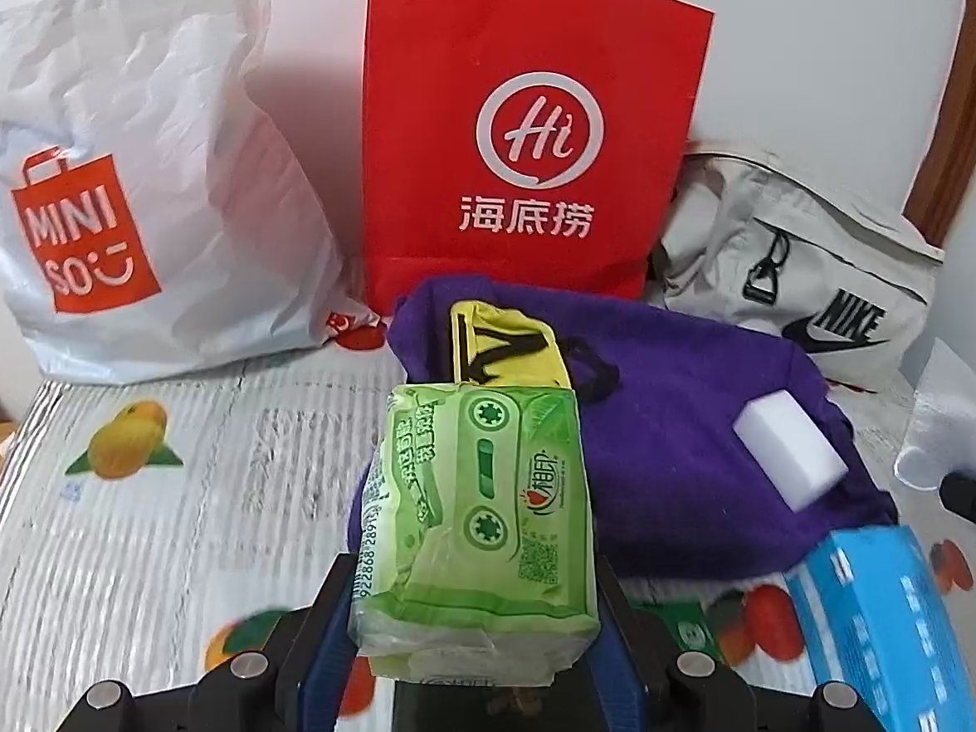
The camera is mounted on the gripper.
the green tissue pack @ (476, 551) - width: 1.9 inches
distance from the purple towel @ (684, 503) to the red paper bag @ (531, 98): 10.7 inches
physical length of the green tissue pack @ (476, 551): 2.9 inches
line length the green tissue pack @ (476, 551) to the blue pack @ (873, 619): 9.4 inches
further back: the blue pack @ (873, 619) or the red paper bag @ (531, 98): The red paper bag
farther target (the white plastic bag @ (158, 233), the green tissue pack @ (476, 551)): The white plastic bag
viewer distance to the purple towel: 11.5 inches
